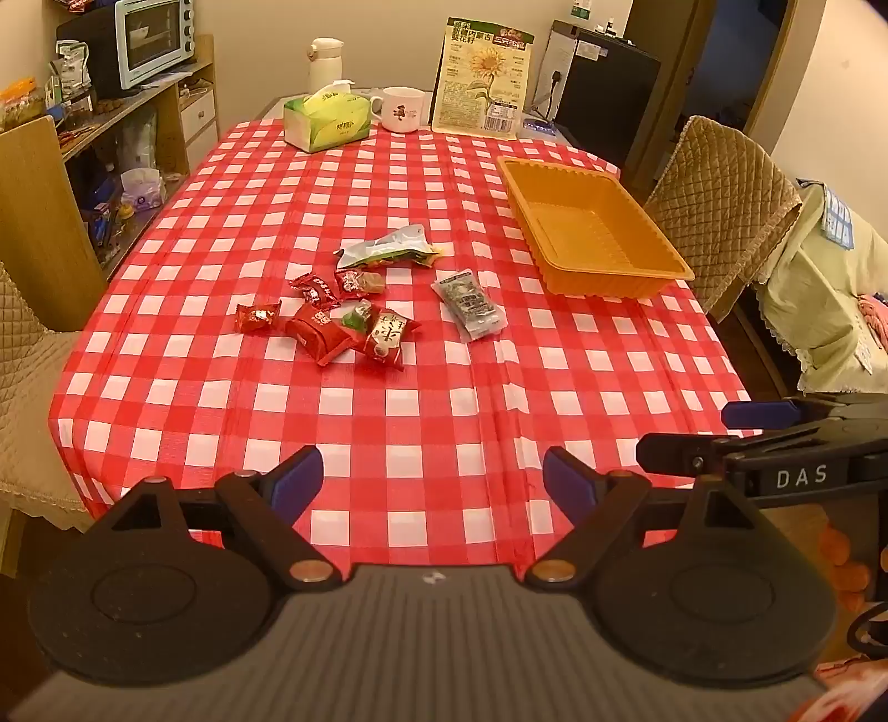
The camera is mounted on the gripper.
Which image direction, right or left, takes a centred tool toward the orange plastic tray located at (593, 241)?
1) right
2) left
1
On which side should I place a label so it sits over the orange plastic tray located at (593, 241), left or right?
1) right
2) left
1
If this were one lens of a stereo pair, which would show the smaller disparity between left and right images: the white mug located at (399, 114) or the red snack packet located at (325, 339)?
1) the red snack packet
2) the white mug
2
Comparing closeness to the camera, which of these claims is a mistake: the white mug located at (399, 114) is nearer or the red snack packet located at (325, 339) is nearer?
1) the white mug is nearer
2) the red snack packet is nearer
1
